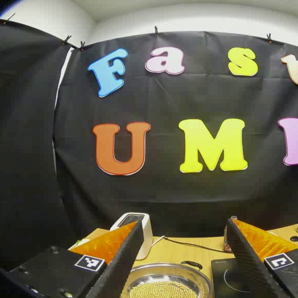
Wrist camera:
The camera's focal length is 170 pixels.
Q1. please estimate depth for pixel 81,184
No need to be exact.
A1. 83 cm, roughly.

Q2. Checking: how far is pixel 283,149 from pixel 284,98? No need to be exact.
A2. Around 32 cm.

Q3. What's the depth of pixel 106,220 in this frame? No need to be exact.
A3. That's 80 cm.

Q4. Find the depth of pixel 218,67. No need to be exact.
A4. Close to 71 cm.

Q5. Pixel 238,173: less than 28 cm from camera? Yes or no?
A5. no

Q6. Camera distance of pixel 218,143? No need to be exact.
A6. Pixel 218,143 sits about 70 cm away.

